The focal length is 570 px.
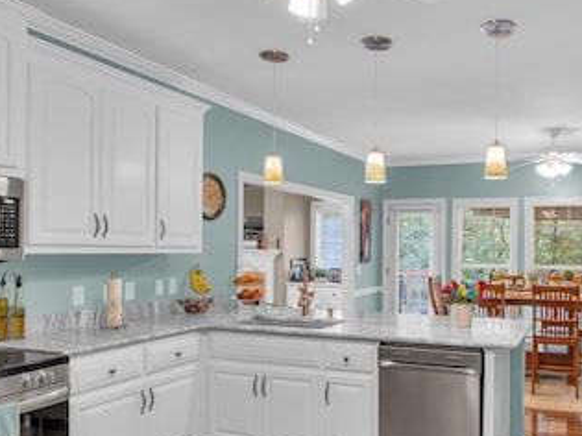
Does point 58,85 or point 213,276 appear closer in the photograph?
point 58,85

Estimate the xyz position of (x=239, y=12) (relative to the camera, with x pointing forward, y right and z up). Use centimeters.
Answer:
(326, -25, 111)

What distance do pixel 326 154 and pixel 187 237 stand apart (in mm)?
2954

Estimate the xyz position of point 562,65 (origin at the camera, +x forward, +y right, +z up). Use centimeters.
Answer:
(374, 187, 105)

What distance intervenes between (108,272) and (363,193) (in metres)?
4.39

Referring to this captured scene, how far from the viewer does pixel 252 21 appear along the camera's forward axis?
3.37 meters

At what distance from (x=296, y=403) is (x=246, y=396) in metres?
0.36

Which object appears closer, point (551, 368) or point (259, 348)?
point (259, 348)

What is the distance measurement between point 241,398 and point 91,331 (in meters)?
0.96

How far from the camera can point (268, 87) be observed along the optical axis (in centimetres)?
464

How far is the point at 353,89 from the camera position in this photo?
15.2ft

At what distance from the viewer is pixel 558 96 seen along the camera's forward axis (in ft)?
14.7

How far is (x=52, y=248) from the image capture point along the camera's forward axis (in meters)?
3.24

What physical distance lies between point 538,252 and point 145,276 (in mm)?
5340

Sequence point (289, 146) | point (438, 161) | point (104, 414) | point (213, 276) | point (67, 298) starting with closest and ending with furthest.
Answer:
point (104, 414), point (67, 298), point (213, 276), point (289, 146), point (438, 161)

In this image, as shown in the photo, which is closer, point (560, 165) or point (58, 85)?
point (58, 85)

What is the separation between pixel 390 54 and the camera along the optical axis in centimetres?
378

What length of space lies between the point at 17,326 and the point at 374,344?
1905 millimetres

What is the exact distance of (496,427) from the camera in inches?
117

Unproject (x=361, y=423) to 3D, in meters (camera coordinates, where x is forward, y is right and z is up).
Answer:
(3.26, 0.42, -1.20)

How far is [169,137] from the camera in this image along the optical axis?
395cm

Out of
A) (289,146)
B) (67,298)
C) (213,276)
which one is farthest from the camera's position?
(289,146)

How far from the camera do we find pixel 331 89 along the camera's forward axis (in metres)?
4.68
